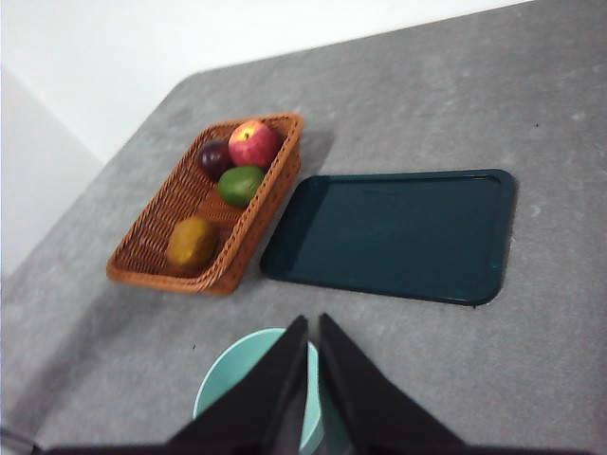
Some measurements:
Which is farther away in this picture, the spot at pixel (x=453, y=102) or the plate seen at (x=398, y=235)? The spot at pixel (x=453, y=102).
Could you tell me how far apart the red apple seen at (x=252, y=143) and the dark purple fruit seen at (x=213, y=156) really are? 7.0 cm.
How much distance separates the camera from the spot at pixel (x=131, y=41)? 101.0 cm.
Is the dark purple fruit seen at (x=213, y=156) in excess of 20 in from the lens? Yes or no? Yes.
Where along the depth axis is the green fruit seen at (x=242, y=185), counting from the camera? 54.8 cm.
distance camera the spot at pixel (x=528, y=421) 30.8 cm.
